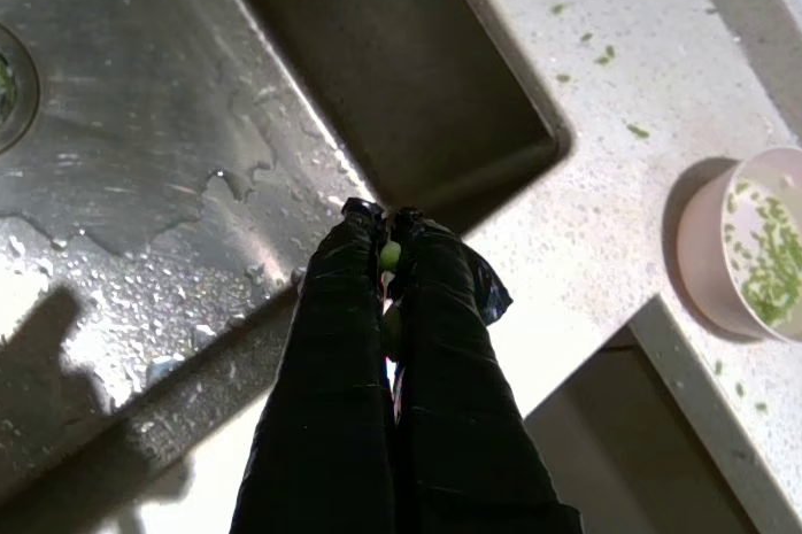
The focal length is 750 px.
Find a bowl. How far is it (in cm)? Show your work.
Pixel: (773, 242)
Edge pixels: (772, 148), (772, 338)
Apparent size = 338 - 148 = 190 px
Real size ~ 11.7 cm
Depth = focal length * real size / apparent size = 750 * 11.7 / 190 = 46.2 cm
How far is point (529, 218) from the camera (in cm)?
43.3
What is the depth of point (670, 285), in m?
0.47
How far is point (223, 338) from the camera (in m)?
0.59
